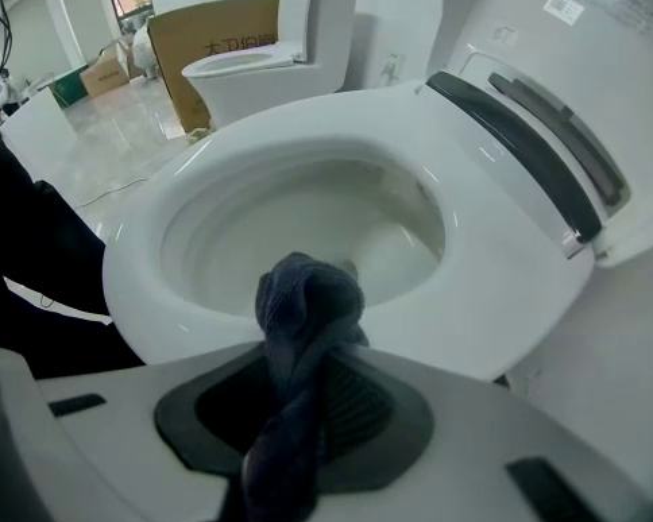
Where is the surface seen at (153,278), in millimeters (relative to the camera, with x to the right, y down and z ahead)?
(-139, 17, 130)

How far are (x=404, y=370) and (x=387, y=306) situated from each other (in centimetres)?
7.3

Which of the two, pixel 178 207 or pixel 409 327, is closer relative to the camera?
pixel 409 327

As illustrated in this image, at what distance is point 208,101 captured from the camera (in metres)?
0.518

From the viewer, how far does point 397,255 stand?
1.259ft

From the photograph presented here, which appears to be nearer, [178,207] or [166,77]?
[178,207]

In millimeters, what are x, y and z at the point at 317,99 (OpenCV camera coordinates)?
(-6, -230, 239)

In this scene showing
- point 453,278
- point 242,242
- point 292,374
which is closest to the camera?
point 292,374

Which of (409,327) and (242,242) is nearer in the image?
(409,327)

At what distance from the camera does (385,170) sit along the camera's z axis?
1.175 feet

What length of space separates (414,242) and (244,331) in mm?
330

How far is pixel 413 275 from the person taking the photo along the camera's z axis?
360mm

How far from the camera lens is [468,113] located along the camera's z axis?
19.4cm

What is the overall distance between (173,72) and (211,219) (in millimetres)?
994

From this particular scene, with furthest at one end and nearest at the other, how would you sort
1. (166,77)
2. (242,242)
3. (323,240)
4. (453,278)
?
(166,77) → (323,240) → (242,242) → (453,278)

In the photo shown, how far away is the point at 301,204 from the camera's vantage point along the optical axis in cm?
36.2

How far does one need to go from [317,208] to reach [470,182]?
0.254m

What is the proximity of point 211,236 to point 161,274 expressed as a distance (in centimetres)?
14.4

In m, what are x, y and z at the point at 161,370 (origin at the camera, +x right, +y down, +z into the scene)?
(-0.063, 0.046, 0.060)

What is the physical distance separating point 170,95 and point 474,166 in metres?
1.252

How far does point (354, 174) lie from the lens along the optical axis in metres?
0.361

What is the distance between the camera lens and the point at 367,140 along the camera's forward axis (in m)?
0.237

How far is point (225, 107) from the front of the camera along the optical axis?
533 mm
